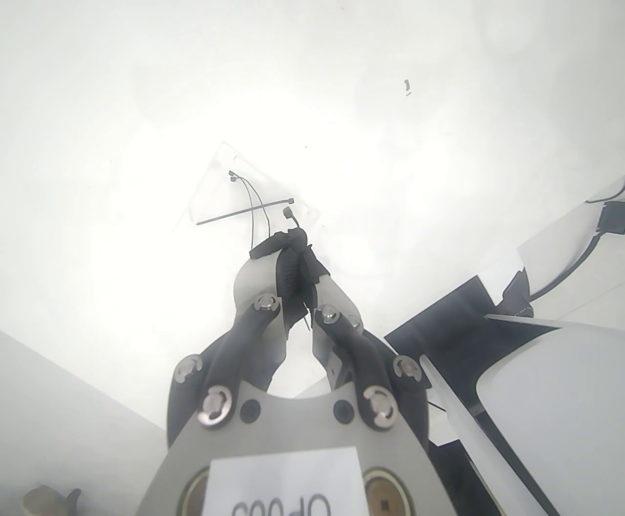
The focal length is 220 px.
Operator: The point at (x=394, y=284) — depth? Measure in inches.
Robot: 10 inches
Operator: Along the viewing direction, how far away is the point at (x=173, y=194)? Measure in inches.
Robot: 8 inches
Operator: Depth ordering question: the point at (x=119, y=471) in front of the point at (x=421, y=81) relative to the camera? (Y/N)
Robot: N
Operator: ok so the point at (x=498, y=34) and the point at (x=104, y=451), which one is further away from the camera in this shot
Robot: the point at (x=104, y=451)
